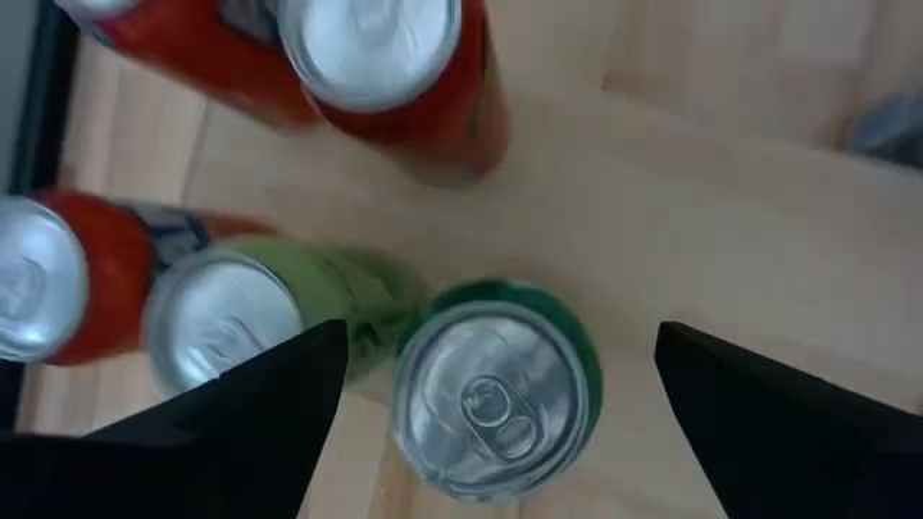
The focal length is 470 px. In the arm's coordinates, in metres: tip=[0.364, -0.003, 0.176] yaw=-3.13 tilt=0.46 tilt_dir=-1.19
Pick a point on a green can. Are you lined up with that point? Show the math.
Green can: at (496, 397)
Spot straight below the gripper: (512, 340)
Gap right in the image ≈ -0.004 m
Gap up in the image ≈ -0.015 m
Image right, in the arm's axes = (cos(yaw), sin(yaw)) = (cos(-3.13), sin(-3.13)) = (-1.000, -0.012)
Image up, in the arm's axes = (-sin(yaw), cos(yaw)) = (0.012, -1.000)
Move = gap right · image right + gap up · image up = -0.004 · (-1.000, -0.012) + (-0.015) · (0.012, -1.000) = (0.004, 0.015) m
Target = tip + move = (0.364, -0.003) + (0.004, 0.015) = (0.368, 0.012) m
Distance to move = √(0.004² + 0.015²) = 0.016 m
Lined up (within 0.02 m)? 0.016 < 0.02, so yes
